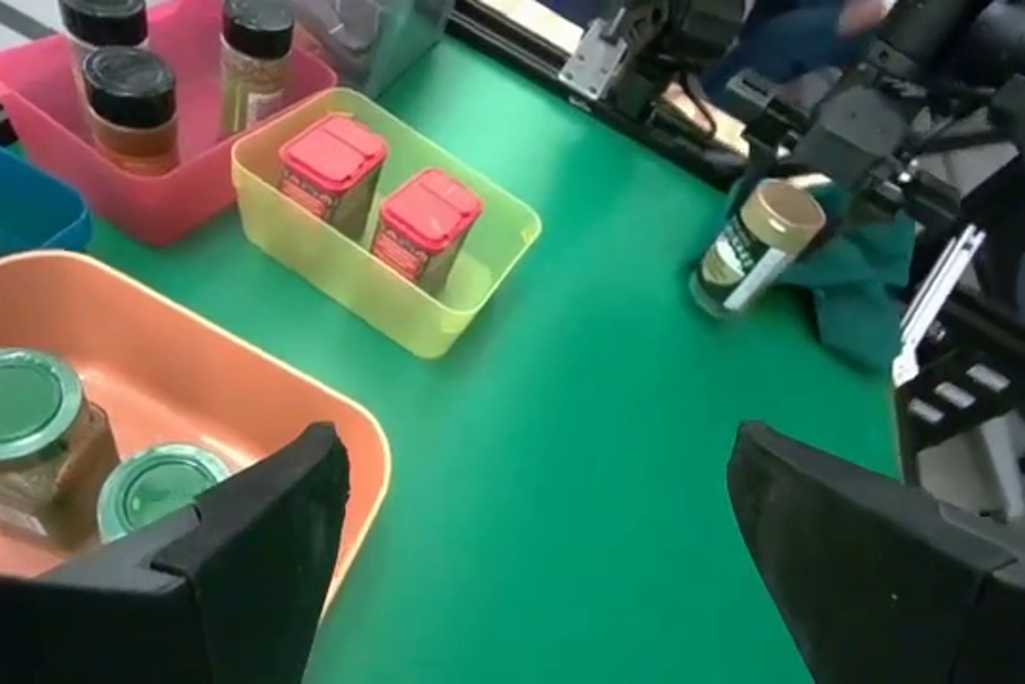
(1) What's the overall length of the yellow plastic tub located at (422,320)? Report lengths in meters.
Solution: 0.20 m.
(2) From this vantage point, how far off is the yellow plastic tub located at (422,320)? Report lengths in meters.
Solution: 0.39 m.
